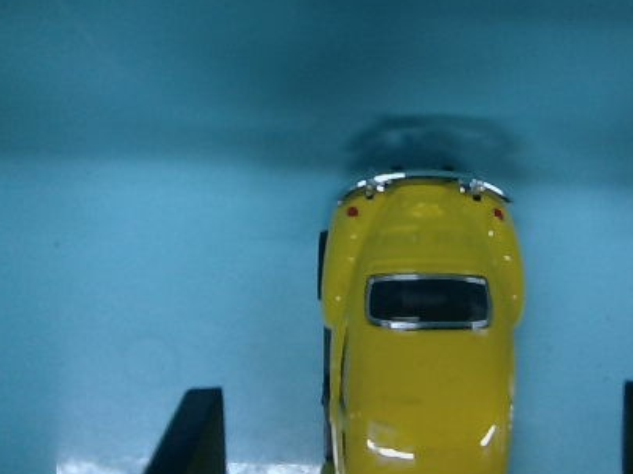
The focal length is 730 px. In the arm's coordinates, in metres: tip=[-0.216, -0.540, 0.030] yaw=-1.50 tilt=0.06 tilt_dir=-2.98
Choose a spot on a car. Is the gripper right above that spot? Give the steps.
Car: pixel (420, 269)
Spot straight below the gripper: (421, 412)
Offset right in the picture ≈ 0.000 m
Offset up in the picture ≈ 0.034 m
Picture right, in the arm's axes = (cos(yaw), sin(yaw)) = (cos(-1.50), sin(-1.50)) = (0.071, -0.997)
Picture up, in the arm's axes = (-sin(yaw), cos(yaw)) = (0.997, 0.071)
Move = offset right * picture right + offset up * picture up = 0.000 * (0.071, -0.997) + 0.034 * (0.997, 0.071) = (0.034, 0.002) m
Target = tip + move = (-0.216, -0.540) + (0.034, 0.002) = (-0.182, -0.538) m
Length of the move = sqrt(0.034^2 + 0.002^2) = 0.034 m
Lined up (within 0.02 m)? 0.034 >= 0.02, so no
